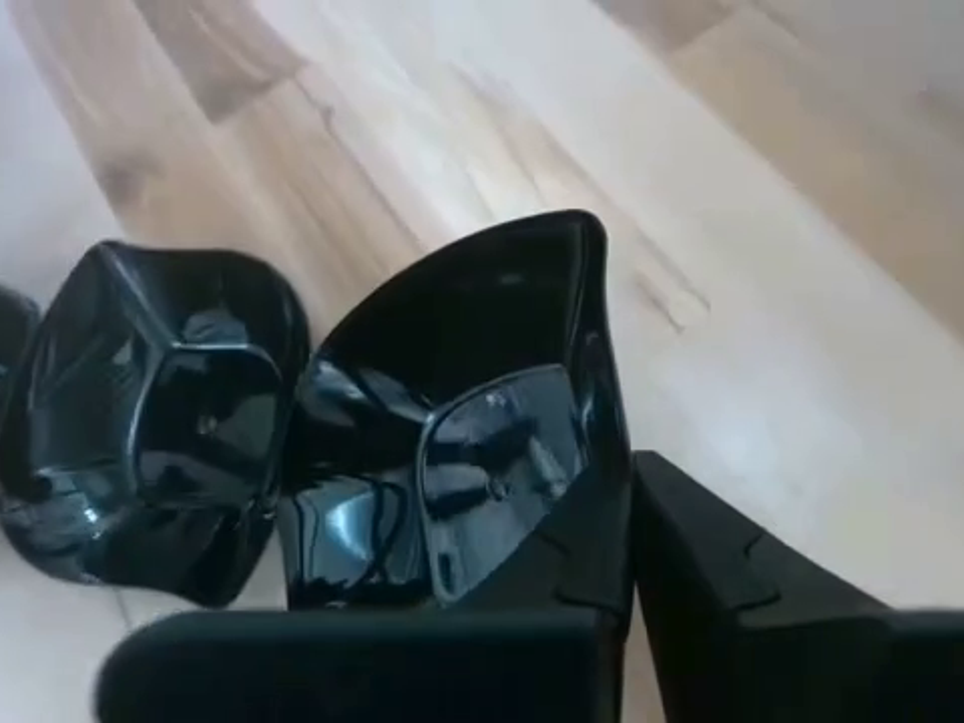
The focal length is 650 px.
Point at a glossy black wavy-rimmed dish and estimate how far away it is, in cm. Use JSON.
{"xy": [456, 438], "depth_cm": 13.2}
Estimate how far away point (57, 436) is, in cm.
16.4
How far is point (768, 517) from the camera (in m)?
0.165
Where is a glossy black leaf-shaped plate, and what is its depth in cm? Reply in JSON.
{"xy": [157, 374], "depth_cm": 17.3}
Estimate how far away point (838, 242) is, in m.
0.190
